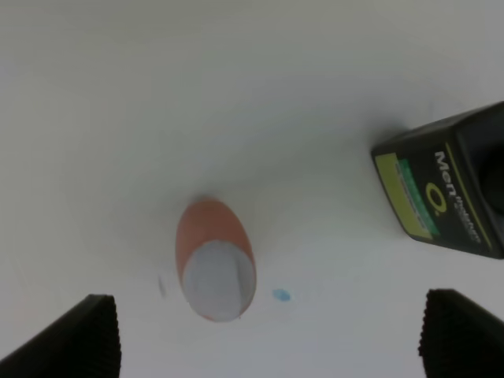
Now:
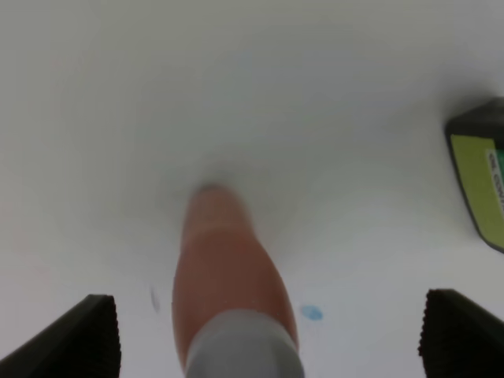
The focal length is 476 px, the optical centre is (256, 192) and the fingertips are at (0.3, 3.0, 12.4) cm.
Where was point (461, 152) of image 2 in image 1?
[381, 167]
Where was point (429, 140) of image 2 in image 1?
[361, 162]
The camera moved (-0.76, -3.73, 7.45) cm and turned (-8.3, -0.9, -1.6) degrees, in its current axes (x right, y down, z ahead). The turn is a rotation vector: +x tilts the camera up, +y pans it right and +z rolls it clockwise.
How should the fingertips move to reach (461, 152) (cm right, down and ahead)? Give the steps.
Same point in image 1: (381, 167)
Lens distortion: small
Without the rotation = (381, 167) rotated by (8.3, 0.9, 1.6) degrees = (393, 100)
Disparity in x = 393 − 461 = -68 px
Pixels from centre = 393 − 256 = 137 px
Depth = (focal length × move right − pixels from centre × move ahead) ÷ disparity = (476 × (-0.76) − 137 × 7.45) ÷ (-68) = (-361.76 − 1020.65) ÷ (-68) = -1382.41 ÷ (-68) = 20.3 cm
Right of the camera = (x − centre x) × depth ÷ focal length = (461 − 256) × 20.3 ÷ 476 = 8.7 cm
Down from the camera = (y − centre y) × depth ÷ focal length = (152 − 192) × 20.3 ÷ 476 = -1.7 cm
From the fingertips = (right, down, depth) − fingertips = (8.7, -1.7, 20.3) − (0.3, 3.0, 12.4) = (8.4, -4.7, 7.9) cm
Between the fingers? no
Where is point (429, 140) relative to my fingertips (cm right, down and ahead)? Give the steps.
Same point in image 1: (361, 162)
Lens distortion: small
Without the rotation = (361, 162) rotated by (8.3, 0.9, 1.6) degrees = (373, 95)
Disparity in x = 373 − 429 = -56 px
Pixels from centre = 373 − 256 = 117 px
Depth = (focal length × move right − pixels from centre × move ahead) ÷ disparity = (476 × (-0.76) − 117 × 7.45) ÷ (-56) = (-361.76 − 871.65) ÷ (-56) = -1233.41 ÷ (-56) = 22.0 cm
Right of the camera = (x − centre x) × depth ÷ focal length = (429 − 256) × 22.0 ÷ 476 = 8.0 cm
Down from the camera = (y − centre y) × depth ÷ focal length = (140 − 192) × 22.0 ÷ 476 = -2.4 cm
From the fingertips = (right, down, depth) − fingertips = (8.0, -2.4, 22.0) − (0.3, 3.0, 12.4) = (7.7, -5.4, 9.6) cm
Between the fingers? no
